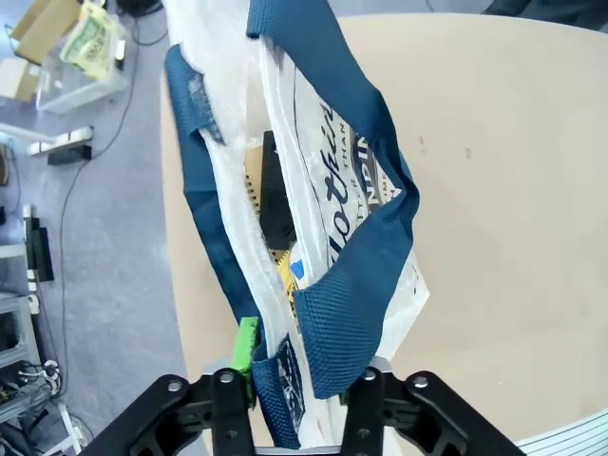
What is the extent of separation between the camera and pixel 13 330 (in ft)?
4.376

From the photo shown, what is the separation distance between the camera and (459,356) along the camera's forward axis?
0.374 m

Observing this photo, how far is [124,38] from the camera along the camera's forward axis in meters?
1.364

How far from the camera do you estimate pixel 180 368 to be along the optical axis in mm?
1360

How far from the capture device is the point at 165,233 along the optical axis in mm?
1347

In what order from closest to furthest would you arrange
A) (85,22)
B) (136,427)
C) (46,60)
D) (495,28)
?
1. (136,427)
2. (495,28)
3. (85,22)
4. (46,60)

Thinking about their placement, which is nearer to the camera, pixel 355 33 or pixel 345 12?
pixel 355 33

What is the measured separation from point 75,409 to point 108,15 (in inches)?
82.24

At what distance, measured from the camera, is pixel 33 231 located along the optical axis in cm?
146.2

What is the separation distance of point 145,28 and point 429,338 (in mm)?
1749

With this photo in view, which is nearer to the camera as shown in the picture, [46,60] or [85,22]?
[85,22]

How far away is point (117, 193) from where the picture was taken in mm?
1389

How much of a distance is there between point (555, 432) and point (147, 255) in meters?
1.468

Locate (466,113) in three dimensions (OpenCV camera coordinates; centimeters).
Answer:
(19.3, -14.1, 35.8)

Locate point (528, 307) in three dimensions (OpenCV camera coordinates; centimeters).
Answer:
(28.1, 9.3, 35.9)

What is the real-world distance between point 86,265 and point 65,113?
32.29 inches

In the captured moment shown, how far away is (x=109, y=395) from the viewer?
1438 mm

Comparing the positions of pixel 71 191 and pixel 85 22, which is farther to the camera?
pixel 71 191

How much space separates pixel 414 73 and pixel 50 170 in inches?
72.87

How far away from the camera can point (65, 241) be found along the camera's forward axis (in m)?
1.452

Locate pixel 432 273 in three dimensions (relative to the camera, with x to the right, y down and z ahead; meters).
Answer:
(0.148, 0.046, 0.374)

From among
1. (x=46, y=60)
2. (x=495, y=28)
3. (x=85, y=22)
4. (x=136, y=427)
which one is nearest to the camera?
(x=136, y=427)

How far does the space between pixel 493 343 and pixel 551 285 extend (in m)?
0.106
